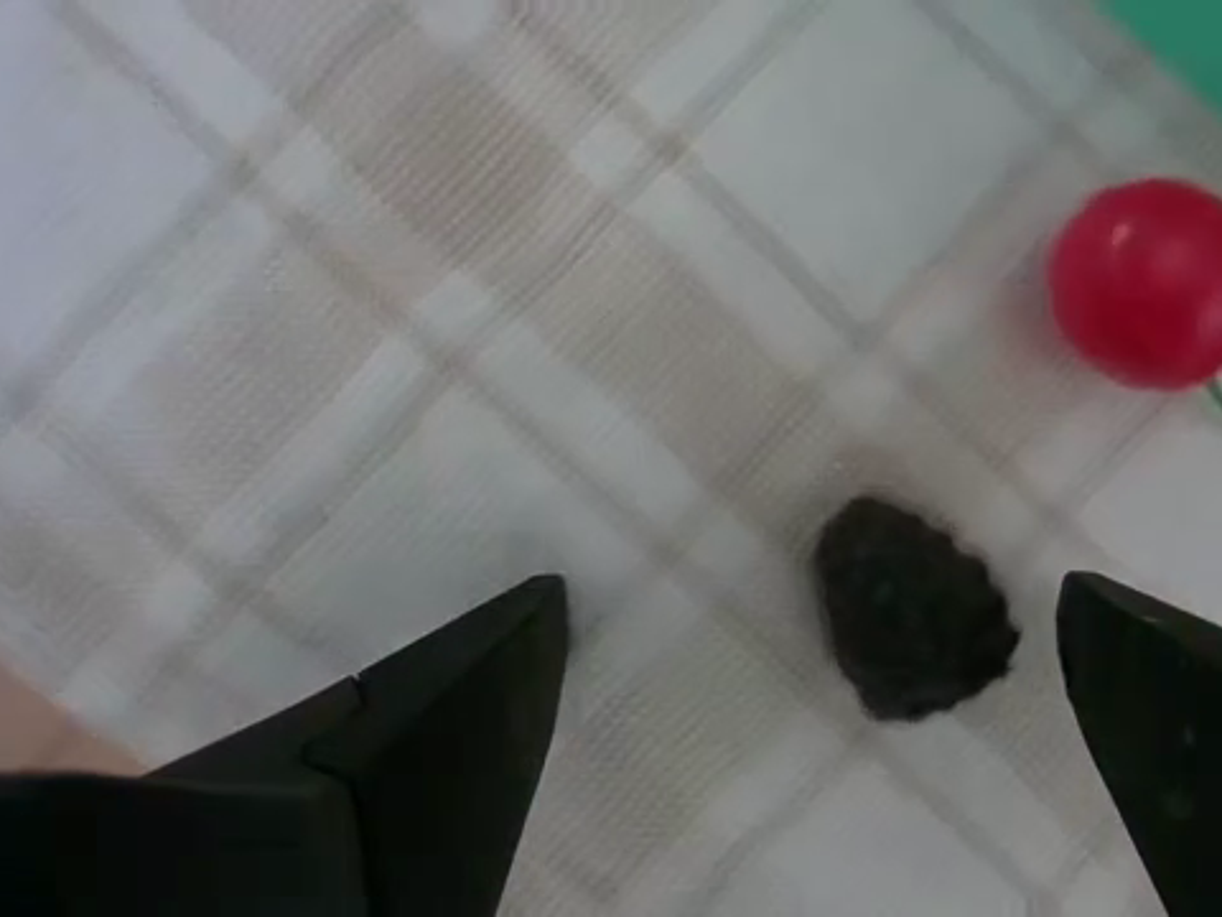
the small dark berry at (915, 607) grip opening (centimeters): 2.1
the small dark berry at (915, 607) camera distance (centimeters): 9.6
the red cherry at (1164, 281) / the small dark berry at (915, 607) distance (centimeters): 4.7
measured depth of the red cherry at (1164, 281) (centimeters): 9.4
